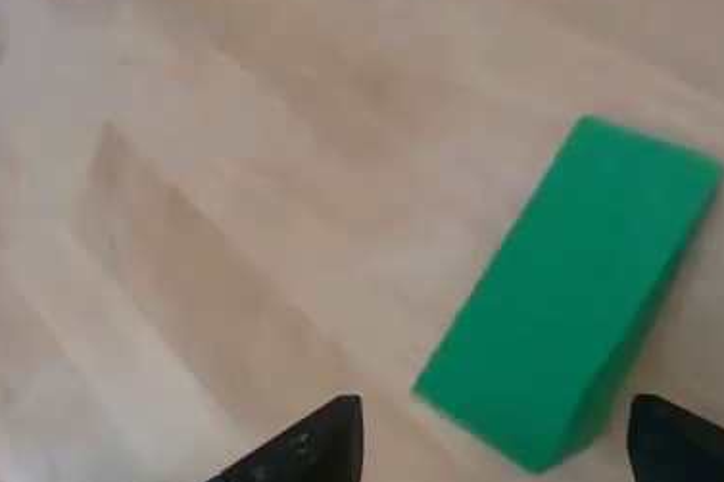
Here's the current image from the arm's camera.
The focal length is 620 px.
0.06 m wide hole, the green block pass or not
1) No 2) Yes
2) Yes
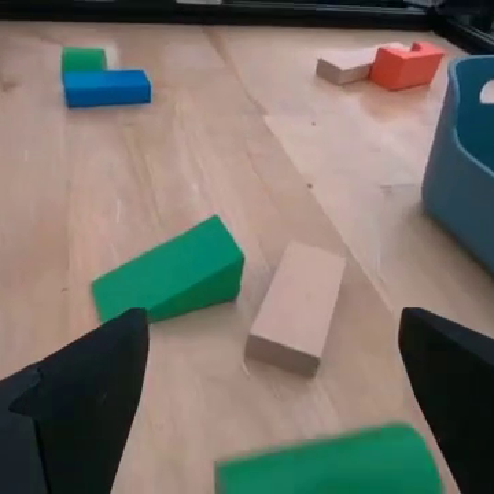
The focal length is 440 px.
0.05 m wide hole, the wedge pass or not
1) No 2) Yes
2) Yes
